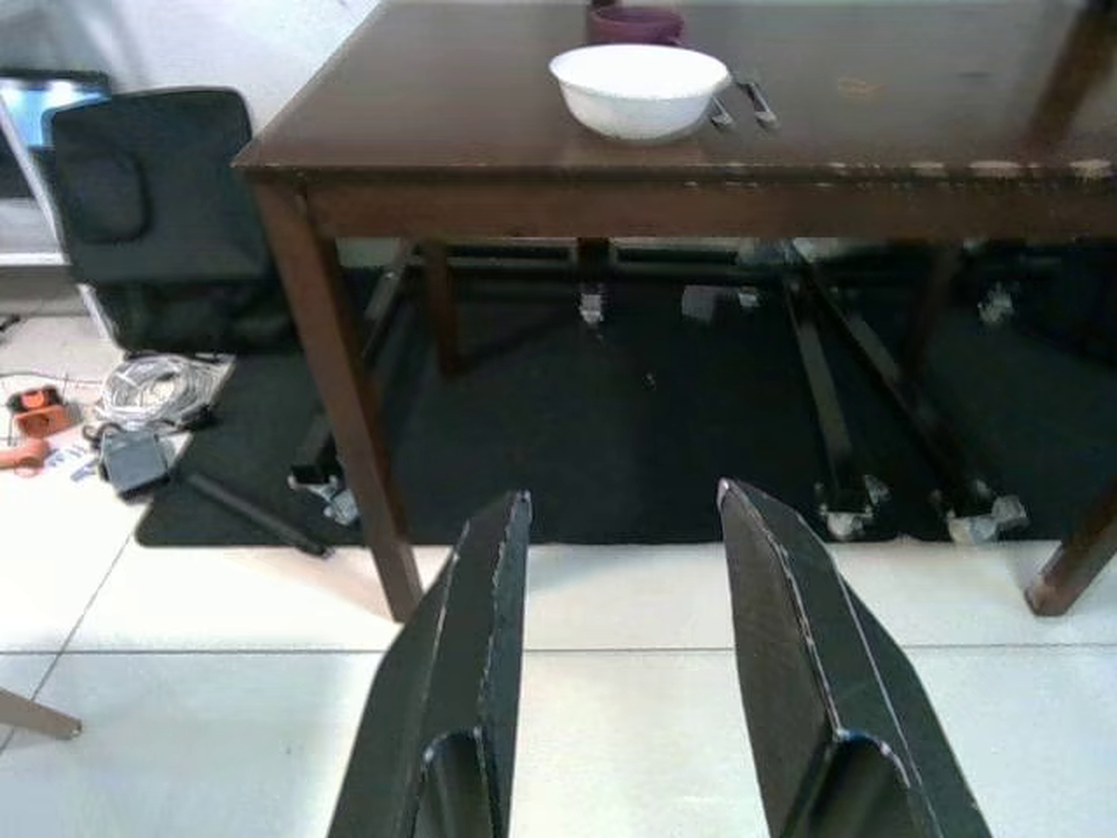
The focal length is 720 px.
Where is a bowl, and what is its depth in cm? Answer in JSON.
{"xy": [630, 103], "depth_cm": 59.6}
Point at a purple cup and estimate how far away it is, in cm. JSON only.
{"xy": [615, 25], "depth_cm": 73.7}
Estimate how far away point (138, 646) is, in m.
0.948
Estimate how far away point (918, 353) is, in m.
1.354
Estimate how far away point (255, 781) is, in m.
0.826
